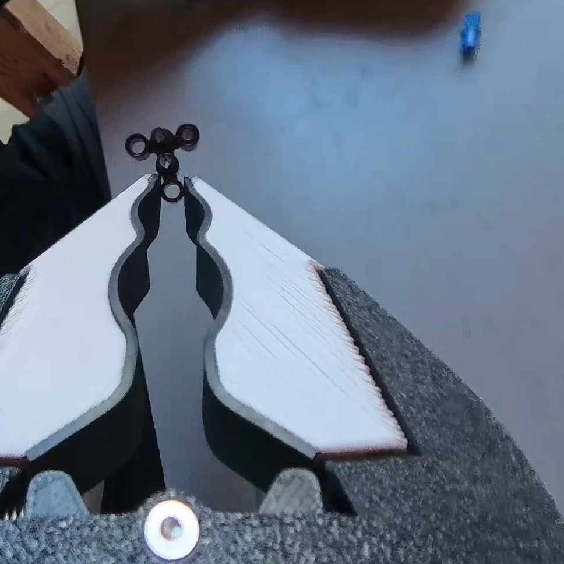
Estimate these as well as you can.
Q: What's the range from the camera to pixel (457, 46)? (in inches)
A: 6.8
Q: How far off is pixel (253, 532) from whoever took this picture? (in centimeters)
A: 5.5
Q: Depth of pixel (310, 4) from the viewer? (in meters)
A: 0.198
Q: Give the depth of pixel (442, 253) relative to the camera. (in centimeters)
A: 15.9
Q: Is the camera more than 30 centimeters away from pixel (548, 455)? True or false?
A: false
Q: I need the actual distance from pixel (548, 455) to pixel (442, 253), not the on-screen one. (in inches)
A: 2.3
